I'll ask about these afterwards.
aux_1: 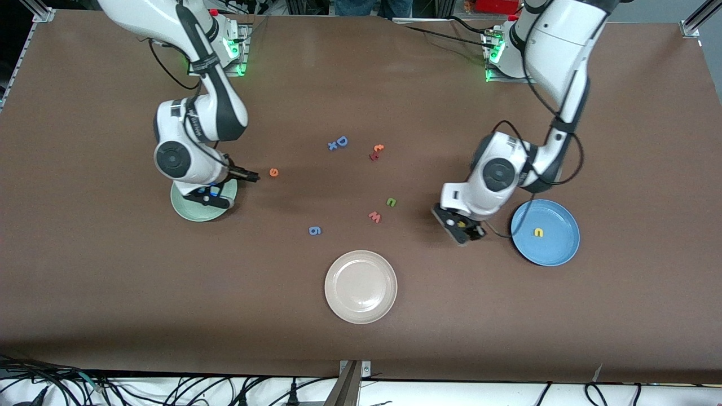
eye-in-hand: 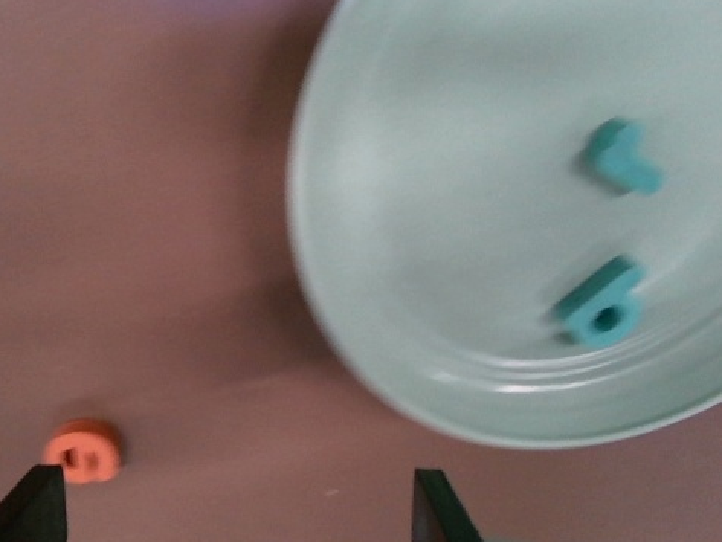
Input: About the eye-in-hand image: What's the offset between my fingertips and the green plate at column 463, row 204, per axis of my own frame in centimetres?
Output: right: 7.0 cm, up: 7.6 cm, forward: 3.7 cm
